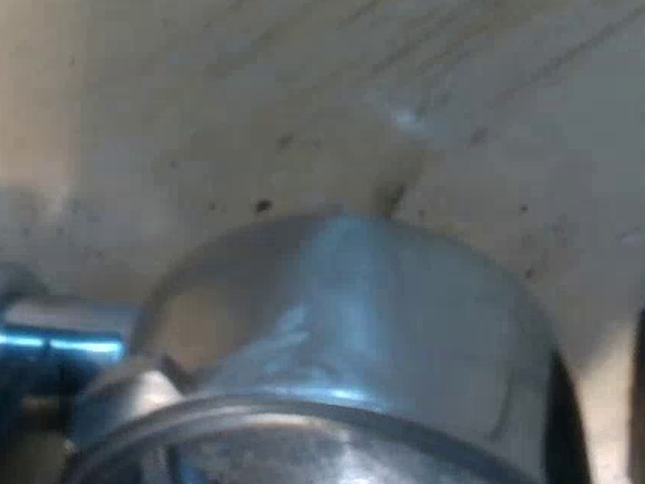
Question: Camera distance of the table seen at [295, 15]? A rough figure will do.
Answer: 4 inches

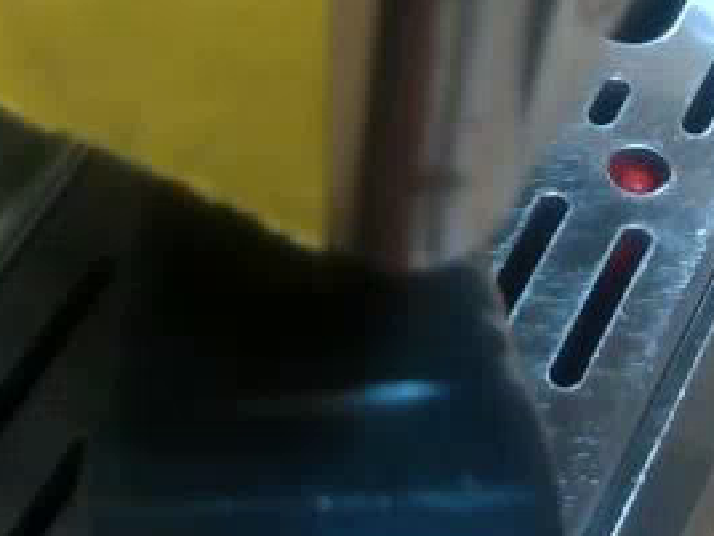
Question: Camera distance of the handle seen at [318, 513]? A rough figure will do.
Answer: 3 inches

